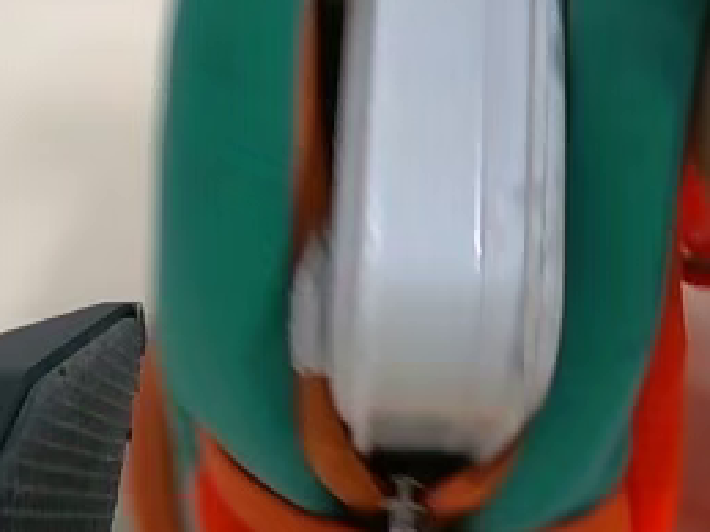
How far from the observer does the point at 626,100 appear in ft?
0.40

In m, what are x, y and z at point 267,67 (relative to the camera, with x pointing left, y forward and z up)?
(0.009, 0.118, 0.022)

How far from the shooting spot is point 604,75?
0.12 metres

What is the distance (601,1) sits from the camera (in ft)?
0.39

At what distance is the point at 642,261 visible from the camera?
128 mm

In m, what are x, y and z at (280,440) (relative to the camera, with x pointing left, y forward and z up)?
(0.009, 0.135, -0.022)

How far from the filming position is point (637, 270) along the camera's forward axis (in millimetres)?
128

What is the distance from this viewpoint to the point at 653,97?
12.2 cm

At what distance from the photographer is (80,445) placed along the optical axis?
84 millimetres

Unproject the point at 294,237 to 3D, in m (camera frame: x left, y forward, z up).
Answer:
(0.007, 0.123, 0.003)

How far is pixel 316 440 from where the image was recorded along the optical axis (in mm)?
132

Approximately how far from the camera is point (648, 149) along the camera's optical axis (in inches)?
4.87
